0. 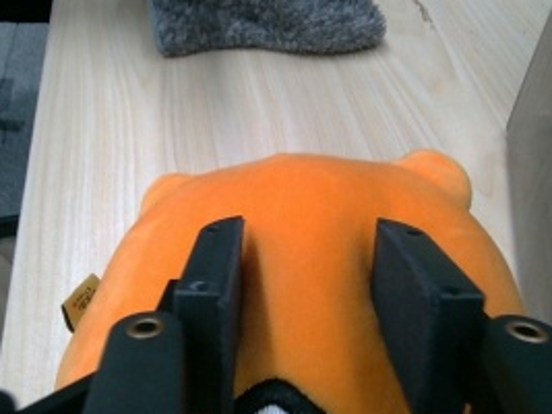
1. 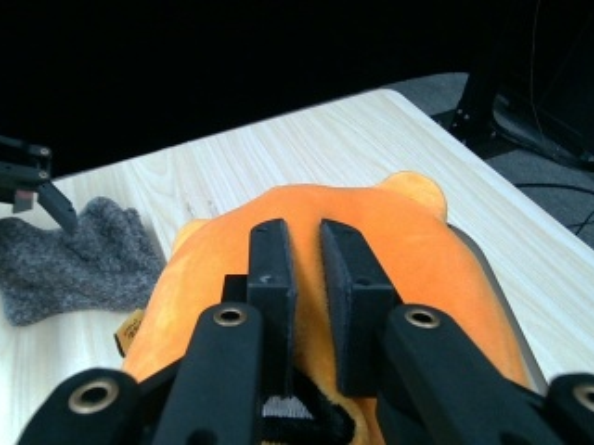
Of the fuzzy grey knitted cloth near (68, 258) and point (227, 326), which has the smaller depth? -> It looks like point (227, 326) is nearer.
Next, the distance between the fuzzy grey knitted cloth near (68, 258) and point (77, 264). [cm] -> Approximately 0.9 centimetres.
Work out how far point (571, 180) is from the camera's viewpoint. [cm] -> 148.9 centimetres, roughly.
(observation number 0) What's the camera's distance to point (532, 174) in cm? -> Somewhere near 20.2 centimetres.
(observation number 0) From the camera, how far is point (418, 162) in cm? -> Approximately 13.1 centimetres.
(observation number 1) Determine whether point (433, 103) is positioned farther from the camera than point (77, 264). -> Yes.
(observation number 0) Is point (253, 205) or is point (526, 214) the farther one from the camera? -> Point (526, 214) is more distant.
